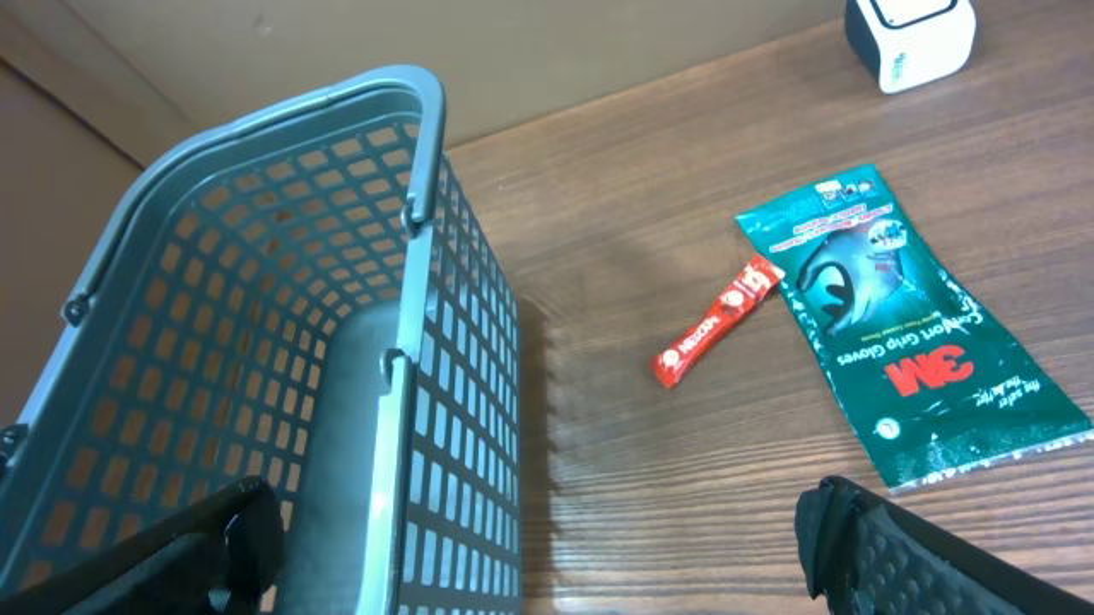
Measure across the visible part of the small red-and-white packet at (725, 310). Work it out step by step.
True span ≈ 15.3 cm
Edges: (658, 377), (772, 264)
Span in pixels = sqrt((772 - 658)^2 + (377 - 264)^2) = 161 px
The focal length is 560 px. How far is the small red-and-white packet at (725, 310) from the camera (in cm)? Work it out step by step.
Distance from the camera = focal length * true span / span in pixels = 560 * 15.3 / 161 = 53.2 cm
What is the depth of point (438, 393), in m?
0.325
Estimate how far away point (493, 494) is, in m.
0.407
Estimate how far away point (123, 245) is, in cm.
44.4
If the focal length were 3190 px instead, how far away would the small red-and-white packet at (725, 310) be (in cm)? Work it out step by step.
Distance from the camera = focal length * true span / span in pixels = 3190 * 15.3 / 161 = 303.1 cm
